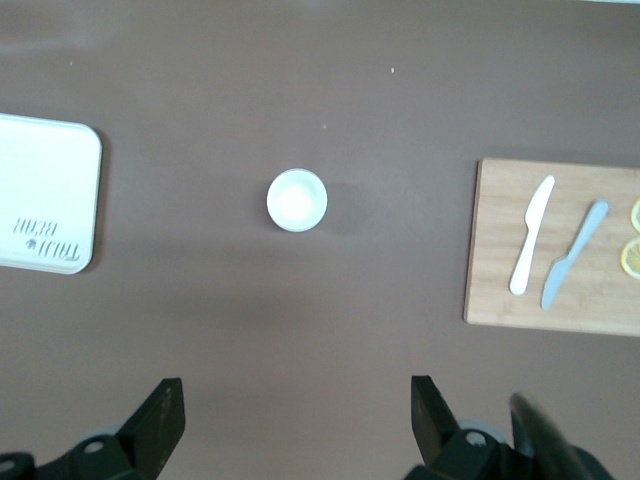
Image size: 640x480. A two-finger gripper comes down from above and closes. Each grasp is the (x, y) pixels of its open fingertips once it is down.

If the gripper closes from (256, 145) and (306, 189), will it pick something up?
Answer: No

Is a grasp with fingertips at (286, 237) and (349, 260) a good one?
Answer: No

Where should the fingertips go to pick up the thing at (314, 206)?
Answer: [[282, 230], [316, 173]]

